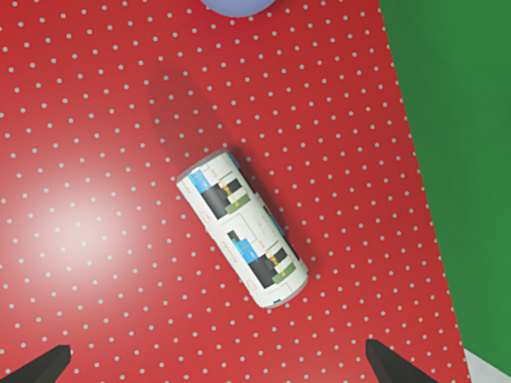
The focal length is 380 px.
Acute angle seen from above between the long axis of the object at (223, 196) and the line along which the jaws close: 57°
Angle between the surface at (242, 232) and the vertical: 82°
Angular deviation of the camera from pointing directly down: 7°
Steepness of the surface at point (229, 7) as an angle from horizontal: 82°
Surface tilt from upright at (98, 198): 90°
